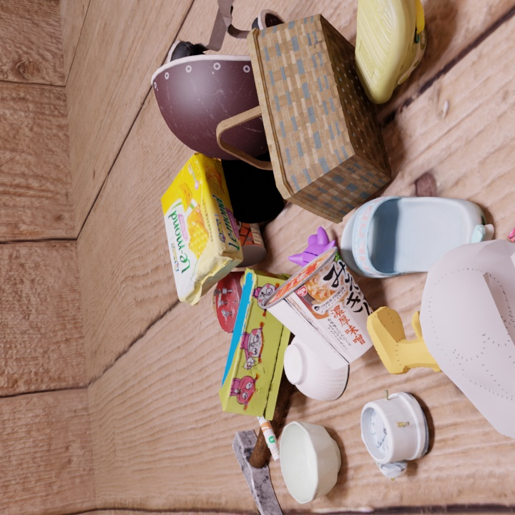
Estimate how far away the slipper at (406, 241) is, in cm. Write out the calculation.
Edge pixels: (340, 247), (491, 225)
Real size parallel to the image plane: about 18.1 cm
Size in the image = sqrt((491 - 340)^2 + (247 - 225)^2) = 153 px
Focal length: about 660 px
Depth = focal length * real size / size in the image = 660 * 18.1 / 153 = 78.1 cm
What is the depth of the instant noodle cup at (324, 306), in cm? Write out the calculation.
Edge pixels: (297, 272), (363, 355)
Real size parallel to the image plane: about 13.8 cm
Size in the image = sqrt((363 - 297)^2 + (355 - 272)^2) = 106 px
Depth = focal length * real size / size in the image = 660 * 13.8 / 106 = 85.9 cm
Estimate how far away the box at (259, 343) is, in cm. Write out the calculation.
Edge pixels: (273, 274), (244, 414)
Real size parallel to the image plane: about 22.9 cm
Size in the image = sqrt((273 - 244)^2 + (414 - 274)^2) = 143 px
Depth = focal length * real size / size in the image = 660 * 22.9 / 143 = 105.7 cm
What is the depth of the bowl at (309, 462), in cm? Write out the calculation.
Edge pixels: (304, 422), (304, 503)
Real size parallel to the image plane: about 12.0 cm
Size in the image = 503 - 422 = 81 px
Depth = focal length * real size / size in the image = 660 * 12.0 / 81 = 97.8 cm
